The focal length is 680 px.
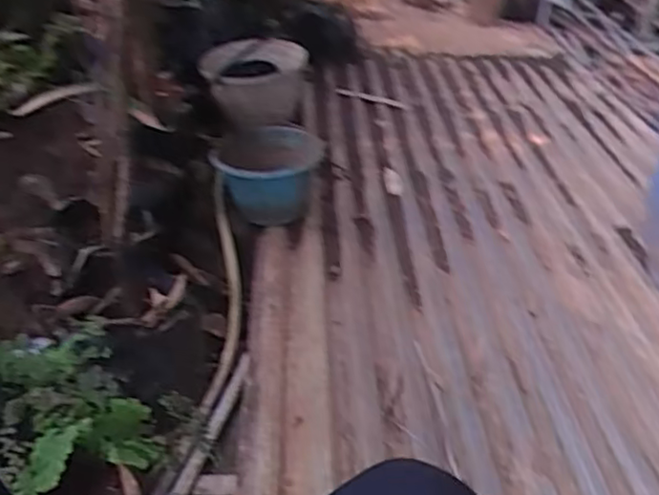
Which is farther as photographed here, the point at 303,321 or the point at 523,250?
the point at 523,250

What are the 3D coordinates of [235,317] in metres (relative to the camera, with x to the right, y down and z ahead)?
(-0.191, 0.143, 1.384)

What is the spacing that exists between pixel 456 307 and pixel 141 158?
0.73m

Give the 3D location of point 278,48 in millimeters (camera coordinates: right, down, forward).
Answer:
(-138, -539, 1845)

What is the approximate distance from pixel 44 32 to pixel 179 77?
2.194 feet

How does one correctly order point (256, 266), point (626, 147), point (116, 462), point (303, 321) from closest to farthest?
point (116, 462), point (303, 321), point (256, 266), point (626, 147)

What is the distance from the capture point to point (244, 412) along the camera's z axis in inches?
42.88

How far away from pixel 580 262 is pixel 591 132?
70.8 centimetres

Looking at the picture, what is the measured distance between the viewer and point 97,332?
97.7cm

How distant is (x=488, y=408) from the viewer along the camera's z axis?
1.14m

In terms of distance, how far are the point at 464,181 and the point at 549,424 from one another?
809mm

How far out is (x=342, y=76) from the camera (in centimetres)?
231.6

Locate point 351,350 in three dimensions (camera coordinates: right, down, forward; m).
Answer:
(0.042, 0.191, 1.266)

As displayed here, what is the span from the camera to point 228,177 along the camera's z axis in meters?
1.42

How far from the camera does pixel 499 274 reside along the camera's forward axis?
4.642 feet

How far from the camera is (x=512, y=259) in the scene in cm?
148.2

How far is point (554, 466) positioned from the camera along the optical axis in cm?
102.8

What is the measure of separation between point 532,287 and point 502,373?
0.812ft

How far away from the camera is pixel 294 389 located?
3.692 feet

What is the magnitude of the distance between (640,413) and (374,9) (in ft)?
6.62

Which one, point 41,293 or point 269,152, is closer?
point 41,293

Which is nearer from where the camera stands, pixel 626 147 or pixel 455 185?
pixel 455 185

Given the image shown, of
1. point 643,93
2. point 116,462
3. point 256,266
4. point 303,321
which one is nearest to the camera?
point 116,462
